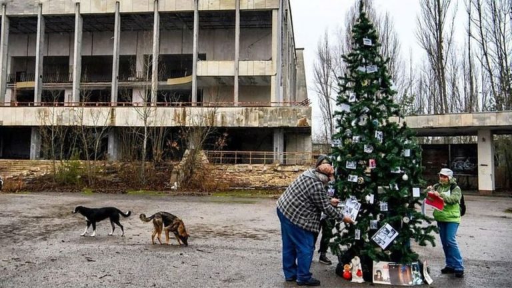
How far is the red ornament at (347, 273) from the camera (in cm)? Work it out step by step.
Edge pixels: (347, 264), (347, 280)
Physical size ~ 24.3 cm
Apparent size = 280 - 264 = 16 px
Focal length ~ 380 px
Distance from the camera = focal length * physical size / apparent size = 380 * 24.3 / 16 = 577.1 cm
